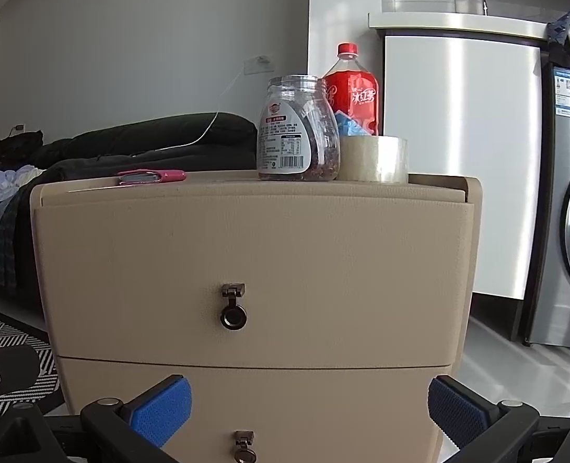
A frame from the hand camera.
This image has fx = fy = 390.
distance from the spot at (119, 84) to the spot at (440, 364), in mm? Answer in a sentence. A string stretched from the spot at (119, 84) to the spot at (440, 364) would measure 2549 millimetres.
distance from the spot at (126, 104) to the spot at (123, 189), in mm? Answer in a sentence. A string stretched from the spot at (126, 104) to the spot at (123, 189) would measure 2263 millimetres.
distance from the spot at (122, 59) to the spot at (550, 126), in mm? Answer in a sentence. A string stretched from the spot at (122, 59) to the spot at (550, 126) would measure 2403 millimetres.
What is the range offset of the spot at (122, 59) behind the spot at (440, 364), in mm? Answer in a sentence. Compared with the spot at (440, 364), the spot at (122, 59) is farther from the lens by 1902 millimetres.
Could you estimate how far the spot at (119, 84) is from the camera, in mm? Answer in a sentence. From the lens, the spot at (119, 84) is about 2270 millimetres away.
What's the range from the camera to the spot at (123, 189), in mm? Answer in a sentence. Looking through the camera, the spot at (123, 189) is about 332 millimetres away.
Between the spot at (126, 300) and the spot at (550, 126), which is nearer the lens? Answer in a sentence. The spot at (550, 126) and the spot at (126, 300) differ in depth, and the closer of them is the spot at (126, 300).
Compute the depth of the spot at (126, 104) in camera coordinates. I need it in mm. Answer in a sentence. The spot at (126, 104) has a depth from the camera of 2265 millimetres.
